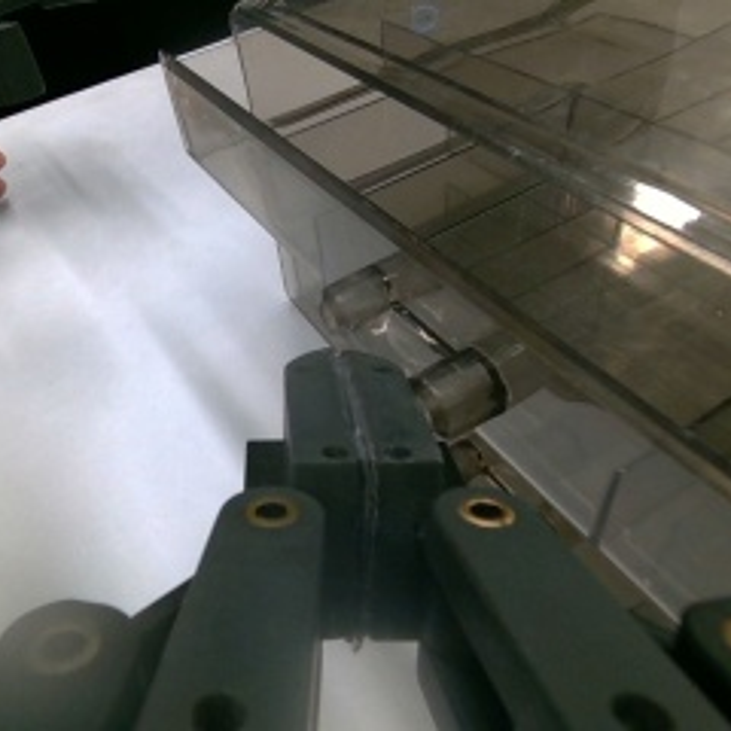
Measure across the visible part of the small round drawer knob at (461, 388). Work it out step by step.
Physical size ≈ 1.0 cm
Endpoints: (445, 356), (478, 422)
Apparent size = √((478 − 445)² + (422 − 356)²) = 74 px
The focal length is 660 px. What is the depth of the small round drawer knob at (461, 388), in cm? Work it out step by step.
Depth = focal length × physical size ÷ apparent size = 660 × 1.0 ÷ 74 = 8.9 cm
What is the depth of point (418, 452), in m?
0.079
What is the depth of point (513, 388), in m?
0.090
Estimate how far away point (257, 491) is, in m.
0.075
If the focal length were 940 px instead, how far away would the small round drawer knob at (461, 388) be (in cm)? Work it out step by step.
Depth = focal length × physical size ÷ apparent size = 940 × 1.0 ÷ 74 = 12.7 cm
